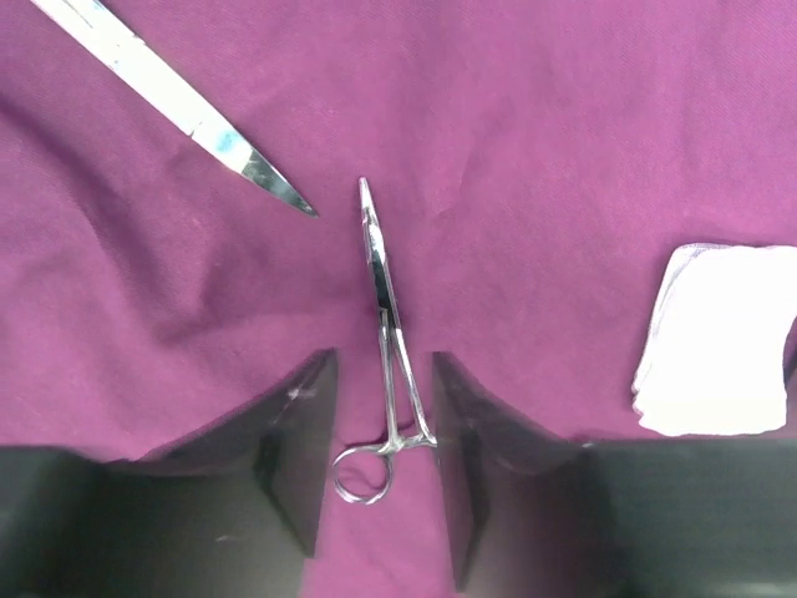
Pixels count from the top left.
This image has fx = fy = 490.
- How far do the fingertips need to slide left or right to match up with the thin metal instrument at pixel column 169, row 99 (mm)? Tell me briefly.
- About 56 mm left, I think.
- In order to align with the cloth at pixel column 543, row 143, should the arm translate left or right? Answer in a sentence.
- The answer is right.
- How much approach distance remains between the fingertips and the cloth at pixel column 543, row 143 (mm)? Tell me briefly.
- Around 48 mm to go.
